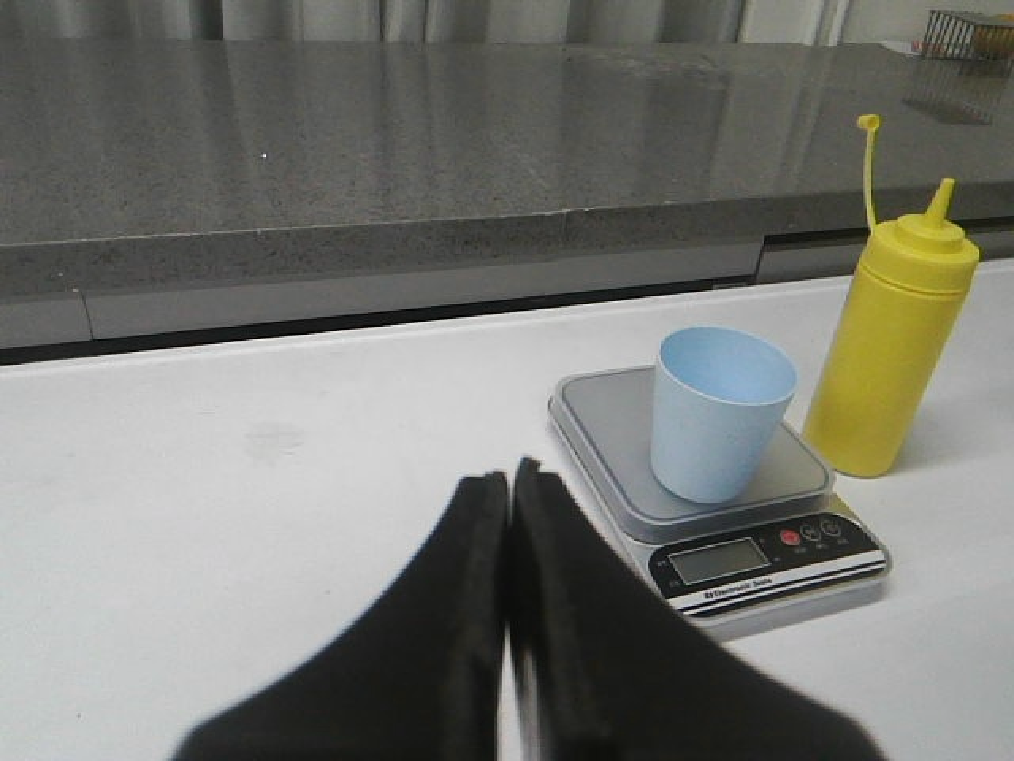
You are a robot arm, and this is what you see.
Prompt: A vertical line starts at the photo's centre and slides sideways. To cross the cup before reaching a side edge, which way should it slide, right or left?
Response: right

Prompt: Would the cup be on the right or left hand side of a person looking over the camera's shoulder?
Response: right

